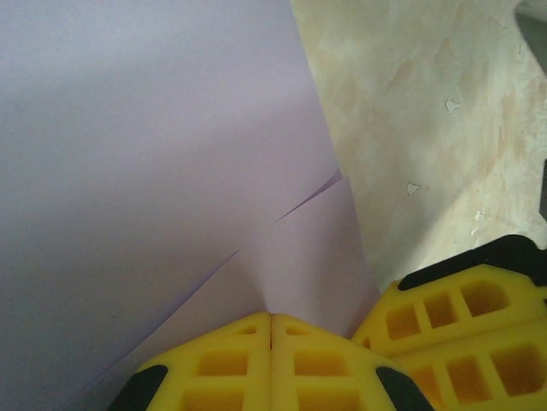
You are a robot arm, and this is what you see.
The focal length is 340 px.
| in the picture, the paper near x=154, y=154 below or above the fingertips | above |
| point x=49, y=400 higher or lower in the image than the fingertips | lower |
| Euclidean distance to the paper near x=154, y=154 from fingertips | 0.057 m |
